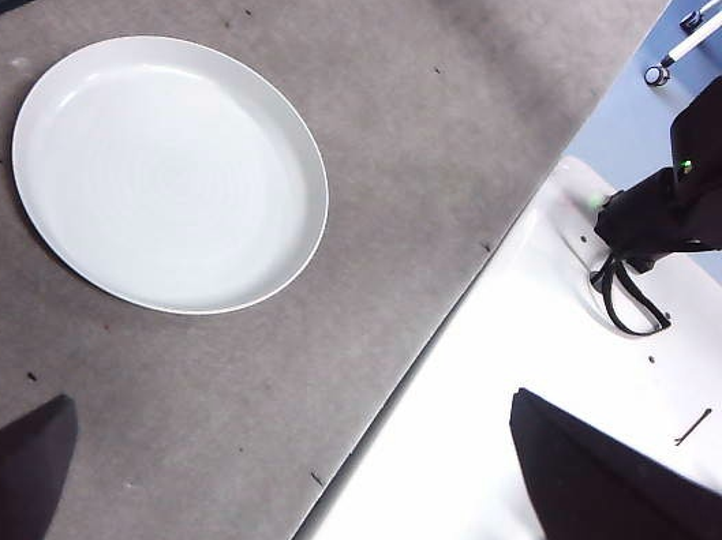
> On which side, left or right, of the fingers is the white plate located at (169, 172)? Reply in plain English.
The white plate is positioned to the gripper's left.
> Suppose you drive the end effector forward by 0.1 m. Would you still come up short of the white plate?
yes
